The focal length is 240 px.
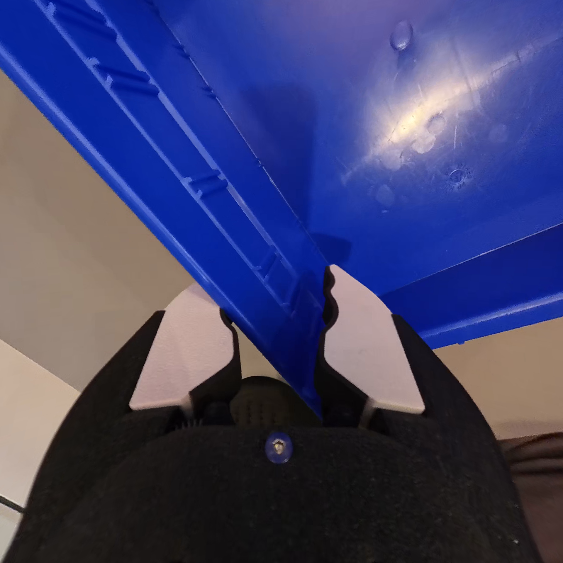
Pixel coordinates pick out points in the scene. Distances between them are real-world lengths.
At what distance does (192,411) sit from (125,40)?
0.145 metres

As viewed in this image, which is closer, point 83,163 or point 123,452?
point 123,452

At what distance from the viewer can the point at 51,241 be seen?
9.59 inches

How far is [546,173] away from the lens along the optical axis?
12.8 centimetres

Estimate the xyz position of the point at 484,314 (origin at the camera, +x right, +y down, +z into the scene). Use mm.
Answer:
(116, 19, 135)

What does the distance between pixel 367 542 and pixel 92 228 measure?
0.281m

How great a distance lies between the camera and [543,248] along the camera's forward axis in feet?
0.448

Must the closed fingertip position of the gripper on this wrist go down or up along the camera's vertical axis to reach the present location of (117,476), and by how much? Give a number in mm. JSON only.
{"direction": "down", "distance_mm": 45}

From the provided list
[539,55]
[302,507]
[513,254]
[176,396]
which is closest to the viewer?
[302,507]

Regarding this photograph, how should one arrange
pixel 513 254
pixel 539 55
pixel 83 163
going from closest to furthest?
1. pixel 539 55
2. pixel 513 254
3. pixel 83 163

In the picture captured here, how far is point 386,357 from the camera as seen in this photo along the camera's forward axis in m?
0.075

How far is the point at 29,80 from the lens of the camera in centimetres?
6.5

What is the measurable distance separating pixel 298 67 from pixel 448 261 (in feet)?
0.494

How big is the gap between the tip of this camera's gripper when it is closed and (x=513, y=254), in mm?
143

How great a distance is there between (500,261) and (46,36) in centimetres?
22.9

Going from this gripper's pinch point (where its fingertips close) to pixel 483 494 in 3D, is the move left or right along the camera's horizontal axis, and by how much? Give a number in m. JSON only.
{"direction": "right", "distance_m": 0.041}

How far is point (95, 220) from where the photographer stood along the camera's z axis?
216 mm

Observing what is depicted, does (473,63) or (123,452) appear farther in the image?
(473,63)

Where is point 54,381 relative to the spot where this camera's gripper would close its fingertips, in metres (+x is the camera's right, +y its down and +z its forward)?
(-1.907, 0.854, 1.845)

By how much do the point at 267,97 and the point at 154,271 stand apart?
179 mm

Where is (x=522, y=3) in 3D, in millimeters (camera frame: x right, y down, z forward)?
(104, -120, 102)

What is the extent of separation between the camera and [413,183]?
14.3 centimetres

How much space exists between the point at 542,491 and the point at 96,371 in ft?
1.855

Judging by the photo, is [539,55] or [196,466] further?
[539,55]

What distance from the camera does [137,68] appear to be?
98 mm

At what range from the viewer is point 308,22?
0.118 m

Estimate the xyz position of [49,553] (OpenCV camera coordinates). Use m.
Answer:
(-0.036, 0.043, 0.037)
